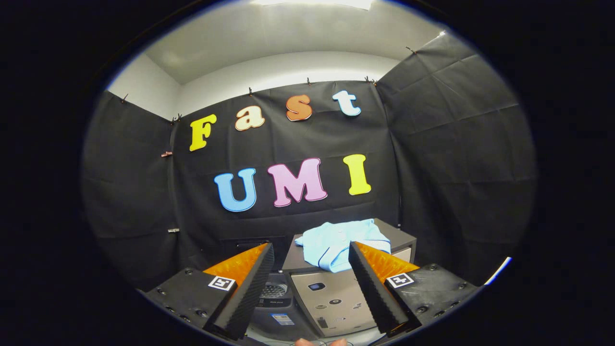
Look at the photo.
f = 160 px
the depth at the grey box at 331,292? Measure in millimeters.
336

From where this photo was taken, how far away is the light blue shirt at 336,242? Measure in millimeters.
441

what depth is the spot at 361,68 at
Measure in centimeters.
120.1

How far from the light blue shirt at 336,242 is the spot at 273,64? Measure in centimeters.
181.9

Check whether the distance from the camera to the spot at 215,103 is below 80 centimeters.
No.

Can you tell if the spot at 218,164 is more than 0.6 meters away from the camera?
Yes.

